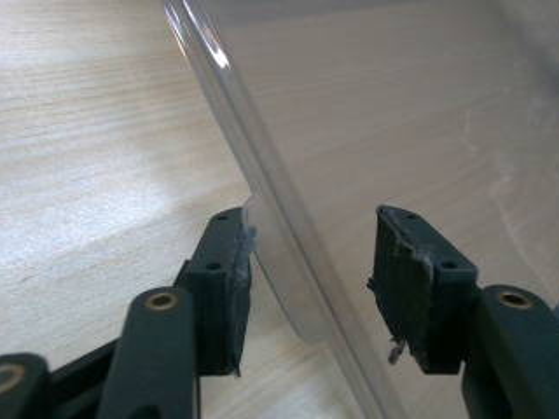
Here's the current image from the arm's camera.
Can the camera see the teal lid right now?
no
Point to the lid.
[437, 112]
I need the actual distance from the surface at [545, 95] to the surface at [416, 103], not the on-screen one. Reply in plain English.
The Euclidean distance from the surface at [545, 95] to the surface at [416, 103] measures 0.157 m.
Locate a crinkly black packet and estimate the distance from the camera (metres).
This photo doesn't show any crinkly black packet.
